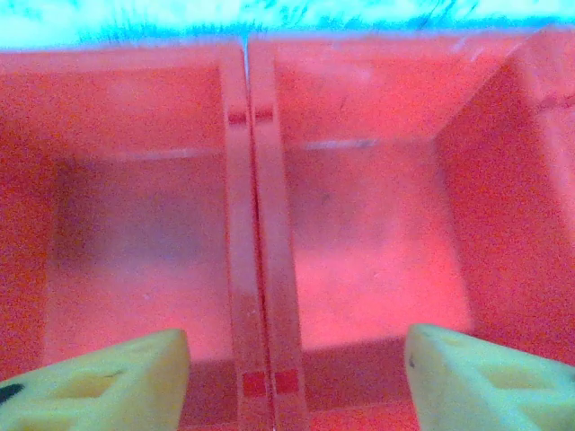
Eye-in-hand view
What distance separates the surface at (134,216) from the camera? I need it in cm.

18.9 centimetres

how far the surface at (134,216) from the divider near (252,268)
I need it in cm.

10.7 centimetres

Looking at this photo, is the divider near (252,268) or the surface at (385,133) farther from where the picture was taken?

the surface at (385,133)

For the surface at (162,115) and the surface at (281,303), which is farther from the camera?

the surface at (162,115)

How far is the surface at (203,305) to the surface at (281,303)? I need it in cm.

8.3 centimetres

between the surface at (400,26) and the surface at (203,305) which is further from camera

the surface at (400,26)

